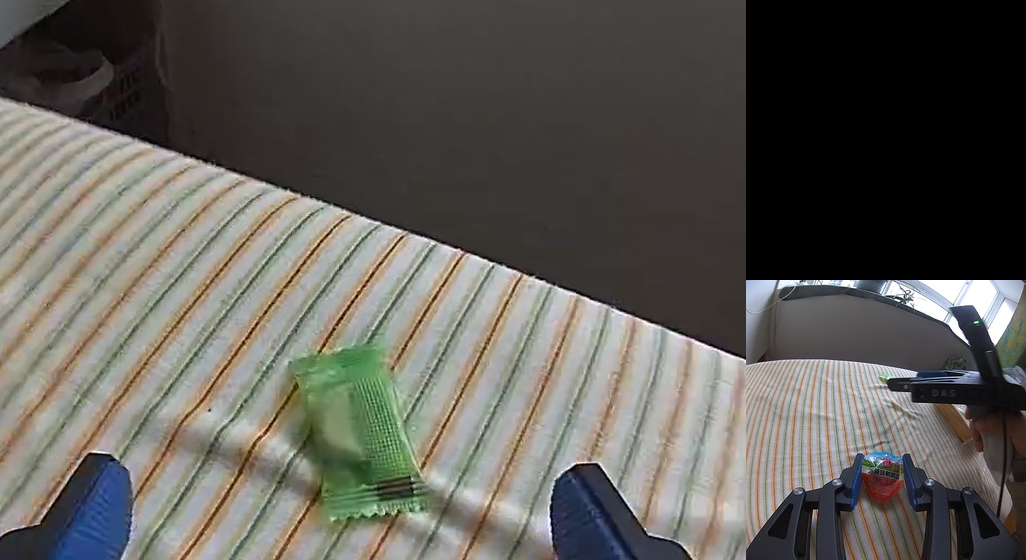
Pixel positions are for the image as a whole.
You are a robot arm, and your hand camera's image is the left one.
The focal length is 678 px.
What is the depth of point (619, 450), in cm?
16.1
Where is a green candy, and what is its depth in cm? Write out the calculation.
Position in the image: (357, 437)
Edges: (304, 449), (404, 422)
Size in the image = √((404 − 304)² + (449 − 422)²) = 104 px
True size ≈ 2.5 cm
Distance from the camera = focal length × true size ÷ size in the image = 678 × 2.5 ÷ 104 = 16.3 cm
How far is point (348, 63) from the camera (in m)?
0.656
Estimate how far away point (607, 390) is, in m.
0.172
